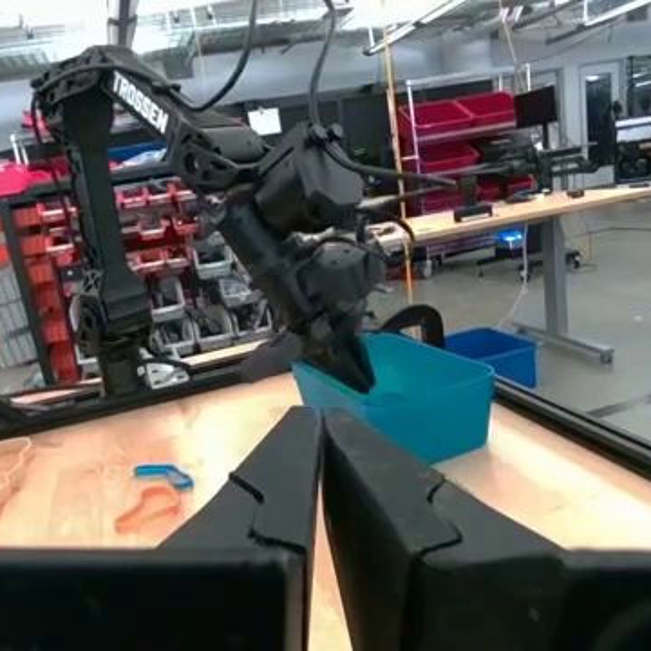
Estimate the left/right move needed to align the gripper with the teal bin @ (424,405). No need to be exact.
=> 13 cm right
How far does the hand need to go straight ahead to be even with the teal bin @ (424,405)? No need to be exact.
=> 33 cm
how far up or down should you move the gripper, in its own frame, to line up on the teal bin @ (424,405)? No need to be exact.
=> 17 cm down
